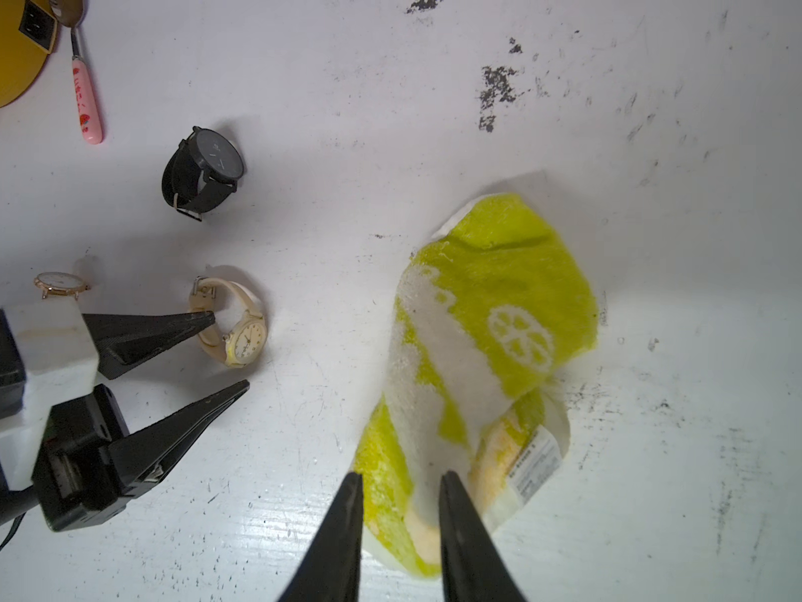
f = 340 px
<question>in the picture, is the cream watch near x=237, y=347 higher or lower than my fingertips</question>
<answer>higher</answer>
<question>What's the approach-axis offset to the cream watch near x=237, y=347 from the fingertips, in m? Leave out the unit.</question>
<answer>0.136</answer>
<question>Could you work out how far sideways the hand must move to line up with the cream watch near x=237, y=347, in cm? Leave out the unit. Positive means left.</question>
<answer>11.7</answer>
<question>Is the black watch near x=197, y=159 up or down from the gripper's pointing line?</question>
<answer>up</answer>
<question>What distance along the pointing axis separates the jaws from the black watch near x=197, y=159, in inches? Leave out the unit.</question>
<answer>7.7</answer>
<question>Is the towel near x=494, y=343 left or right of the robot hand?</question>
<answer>right</answer>
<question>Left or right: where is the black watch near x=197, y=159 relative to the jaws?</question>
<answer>left</answer>
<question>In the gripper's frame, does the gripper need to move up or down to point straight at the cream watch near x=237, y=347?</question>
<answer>down</answer>
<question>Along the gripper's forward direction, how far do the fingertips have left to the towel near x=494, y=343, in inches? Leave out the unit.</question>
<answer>2.6</answer>
